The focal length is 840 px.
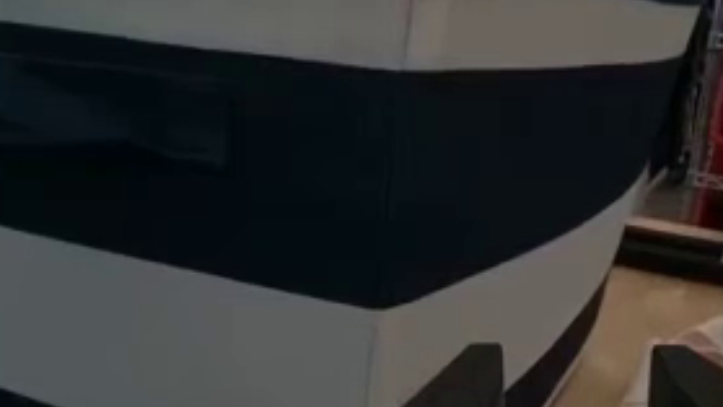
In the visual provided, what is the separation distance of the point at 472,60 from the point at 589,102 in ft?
0.244

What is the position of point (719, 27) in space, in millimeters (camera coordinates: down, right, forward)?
(-450, 903, 2025)

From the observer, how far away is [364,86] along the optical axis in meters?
0.206

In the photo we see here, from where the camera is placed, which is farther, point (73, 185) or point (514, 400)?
point (514, 400)

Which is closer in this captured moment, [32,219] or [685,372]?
[685,372]

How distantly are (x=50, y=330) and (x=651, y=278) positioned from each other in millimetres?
551

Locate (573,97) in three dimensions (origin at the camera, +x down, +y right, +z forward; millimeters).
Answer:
(-34, 68, 261)

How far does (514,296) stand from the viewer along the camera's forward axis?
28.7 cm

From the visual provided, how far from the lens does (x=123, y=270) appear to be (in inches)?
10.27

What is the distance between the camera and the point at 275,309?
0.240m

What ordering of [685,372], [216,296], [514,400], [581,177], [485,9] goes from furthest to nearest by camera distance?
[514,400]
[581,177]
[216,296]
[485,9]
[685,372]

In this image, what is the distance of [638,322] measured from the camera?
0.618m

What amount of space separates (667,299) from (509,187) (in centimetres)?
46.7

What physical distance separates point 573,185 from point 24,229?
0.178m

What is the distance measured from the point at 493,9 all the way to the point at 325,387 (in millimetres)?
114

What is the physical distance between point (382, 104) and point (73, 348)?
0.469ft

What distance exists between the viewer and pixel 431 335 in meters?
0.247

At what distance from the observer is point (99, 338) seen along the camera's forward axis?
0.277 m

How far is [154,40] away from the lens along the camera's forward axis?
227 millimetres

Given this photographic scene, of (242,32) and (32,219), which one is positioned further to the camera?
(32,219)

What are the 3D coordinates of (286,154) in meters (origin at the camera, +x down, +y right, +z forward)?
(-0.012, -0.018, 0.221)

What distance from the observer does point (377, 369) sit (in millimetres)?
234

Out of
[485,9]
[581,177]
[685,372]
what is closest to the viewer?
[685,372]
